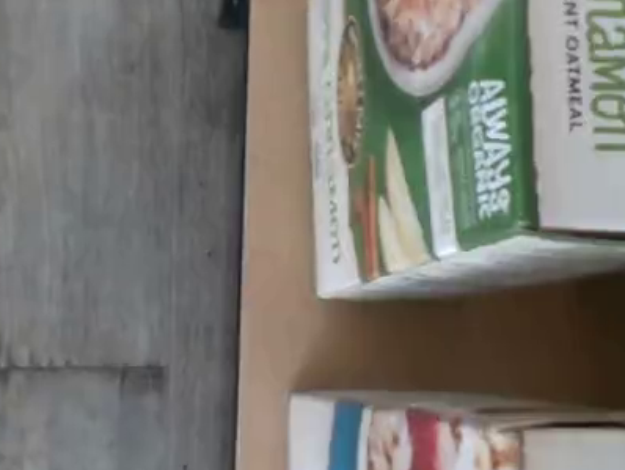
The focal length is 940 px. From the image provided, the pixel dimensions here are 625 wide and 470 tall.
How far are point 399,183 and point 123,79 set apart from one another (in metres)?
0.249

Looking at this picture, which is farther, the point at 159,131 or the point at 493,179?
the point at 159,131

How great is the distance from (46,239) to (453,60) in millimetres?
285

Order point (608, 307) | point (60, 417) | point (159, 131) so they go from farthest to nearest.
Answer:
point (159, 131)
point (60, 417)
point (608, 307)

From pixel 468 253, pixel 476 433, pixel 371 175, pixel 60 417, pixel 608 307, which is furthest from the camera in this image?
pixel 60 417

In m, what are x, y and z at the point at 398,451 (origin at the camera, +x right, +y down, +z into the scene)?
(0.021, 0.054, 0.240)

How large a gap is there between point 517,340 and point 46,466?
219 millimetres

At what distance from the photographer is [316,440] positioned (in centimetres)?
31.6

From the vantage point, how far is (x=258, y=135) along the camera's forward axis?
392mm

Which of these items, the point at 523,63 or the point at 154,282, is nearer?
the point at 523,63

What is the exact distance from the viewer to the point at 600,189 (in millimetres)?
191

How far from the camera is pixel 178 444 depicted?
445 mm

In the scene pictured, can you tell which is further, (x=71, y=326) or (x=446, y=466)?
(x=71, y=326)

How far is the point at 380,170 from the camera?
276 millimetres

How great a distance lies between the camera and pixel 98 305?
448 mm

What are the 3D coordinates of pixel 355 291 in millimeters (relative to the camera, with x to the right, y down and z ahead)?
(15, 20, 332)

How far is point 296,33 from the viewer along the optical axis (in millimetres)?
398

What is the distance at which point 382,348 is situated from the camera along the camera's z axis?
386mm

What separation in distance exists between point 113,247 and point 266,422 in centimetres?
12.9

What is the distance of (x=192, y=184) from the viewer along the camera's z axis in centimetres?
46.5

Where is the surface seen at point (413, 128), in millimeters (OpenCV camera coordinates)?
(26, -28, 246)

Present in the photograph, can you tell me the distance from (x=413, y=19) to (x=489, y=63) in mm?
52

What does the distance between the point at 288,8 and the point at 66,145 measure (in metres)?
0.135
